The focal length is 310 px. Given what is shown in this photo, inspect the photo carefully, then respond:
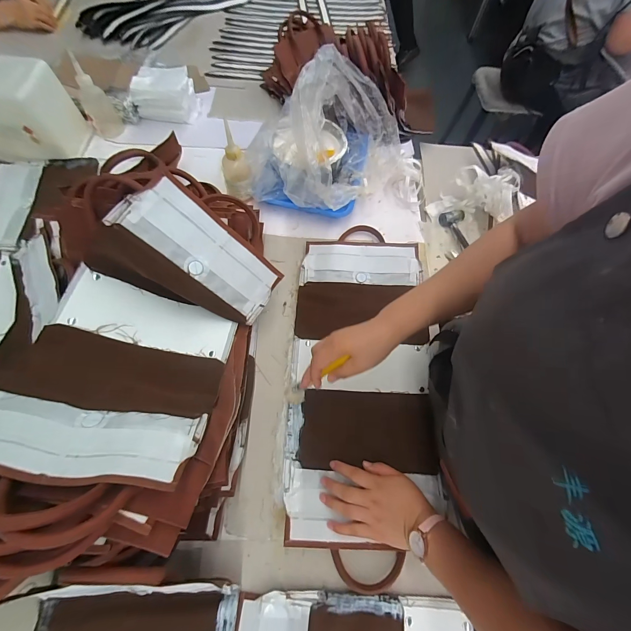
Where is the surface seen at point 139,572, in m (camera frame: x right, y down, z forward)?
(-0.180, 0.264, 0.313)

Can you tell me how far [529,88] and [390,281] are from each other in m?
1.329

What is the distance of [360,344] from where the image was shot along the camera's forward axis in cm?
39.2

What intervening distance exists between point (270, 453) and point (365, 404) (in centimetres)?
17.5

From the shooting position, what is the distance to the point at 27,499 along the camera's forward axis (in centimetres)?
28.1

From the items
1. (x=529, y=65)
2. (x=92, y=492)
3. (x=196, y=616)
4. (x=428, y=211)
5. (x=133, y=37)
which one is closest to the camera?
(x=92, y=492)

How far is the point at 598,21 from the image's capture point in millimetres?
1104

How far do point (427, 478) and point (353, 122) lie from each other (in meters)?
0.764

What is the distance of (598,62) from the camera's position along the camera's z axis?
1273 millimetres

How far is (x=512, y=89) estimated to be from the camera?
1.340 metres

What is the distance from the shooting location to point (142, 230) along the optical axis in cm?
42.3

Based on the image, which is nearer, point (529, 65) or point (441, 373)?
point (441, 373)

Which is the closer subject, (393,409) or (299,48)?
(393,409)

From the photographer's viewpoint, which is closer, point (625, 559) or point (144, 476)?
point (625, 559)

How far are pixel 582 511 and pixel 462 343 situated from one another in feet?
0.508

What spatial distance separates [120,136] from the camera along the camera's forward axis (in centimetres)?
77.2

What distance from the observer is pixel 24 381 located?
36.2 cm

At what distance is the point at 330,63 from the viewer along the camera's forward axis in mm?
549

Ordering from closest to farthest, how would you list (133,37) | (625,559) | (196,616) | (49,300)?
(625,559) → (196,616) → (49,300) → (133,37)

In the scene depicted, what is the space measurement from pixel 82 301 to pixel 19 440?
0.704ft

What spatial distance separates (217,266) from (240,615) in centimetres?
47.5

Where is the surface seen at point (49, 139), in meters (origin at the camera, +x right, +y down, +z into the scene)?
(-0.578, -0.383, 0.664)

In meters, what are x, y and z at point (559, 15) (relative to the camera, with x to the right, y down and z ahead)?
(0.917, -1.124, 1.145)
